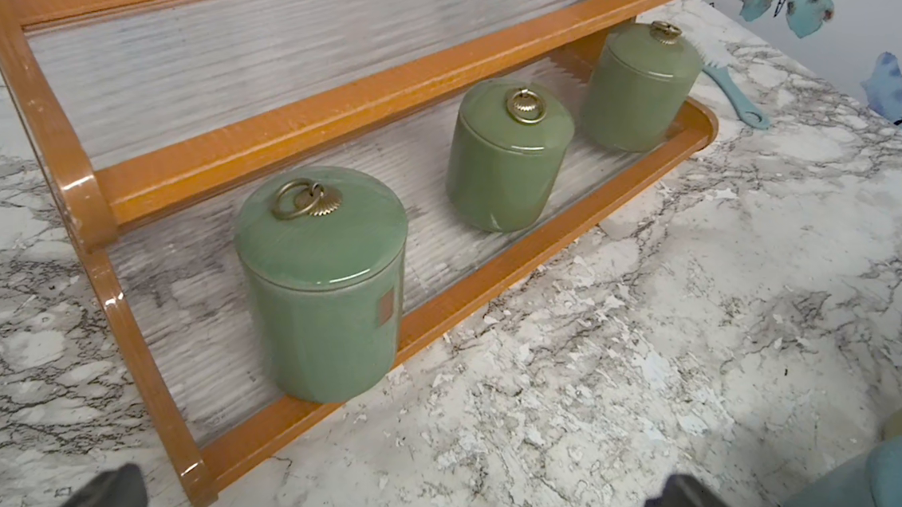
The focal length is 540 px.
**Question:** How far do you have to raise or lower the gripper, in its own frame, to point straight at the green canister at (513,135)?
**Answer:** 0.032 meters down

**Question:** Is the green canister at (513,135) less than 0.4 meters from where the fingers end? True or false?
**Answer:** true

